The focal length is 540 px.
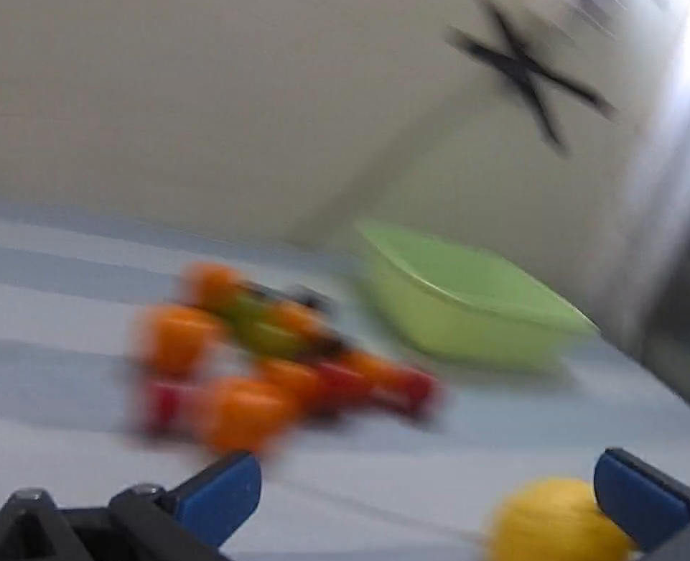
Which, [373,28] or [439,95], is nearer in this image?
[373,28]

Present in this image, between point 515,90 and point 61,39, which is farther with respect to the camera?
point 515,90

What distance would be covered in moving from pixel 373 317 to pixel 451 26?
0.294m

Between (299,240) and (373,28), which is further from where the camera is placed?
(299,240)

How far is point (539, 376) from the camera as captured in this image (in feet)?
1.390

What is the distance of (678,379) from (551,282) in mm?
222

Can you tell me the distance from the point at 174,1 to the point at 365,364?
1.100ft

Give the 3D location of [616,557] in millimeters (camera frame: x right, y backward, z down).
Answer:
(104, -170, 109)

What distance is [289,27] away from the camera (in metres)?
0.435

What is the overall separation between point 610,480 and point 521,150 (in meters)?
0.522

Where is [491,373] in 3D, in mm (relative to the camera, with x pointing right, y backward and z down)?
(114, -404, 72)

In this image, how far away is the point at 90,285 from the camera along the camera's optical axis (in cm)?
34.5

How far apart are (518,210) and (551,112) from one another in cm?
12.7

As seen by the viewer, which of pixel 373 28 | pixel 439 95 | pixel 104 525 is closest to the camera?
pixel 104 525

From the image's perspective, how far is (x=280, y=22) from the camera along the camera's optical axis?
0.430m

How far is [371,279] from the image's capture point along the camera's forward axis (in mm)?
438

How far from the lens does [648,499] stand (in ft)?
0.308

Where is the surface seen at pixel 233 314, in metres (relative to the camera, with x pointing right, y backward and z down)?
(-0.069, -0.325, 0.020)

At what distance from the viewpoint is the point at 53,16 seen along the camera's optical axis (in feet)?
1.170

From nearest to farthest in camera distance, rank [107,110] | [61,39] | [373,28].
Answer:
1. [61,39]
2. [107,110]
3. [373,28]

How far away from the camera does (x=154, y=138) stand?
1.454 ft

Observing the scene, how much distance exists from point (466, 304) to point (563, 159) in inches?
13.87

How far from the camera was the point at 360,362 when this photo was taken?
311 mm
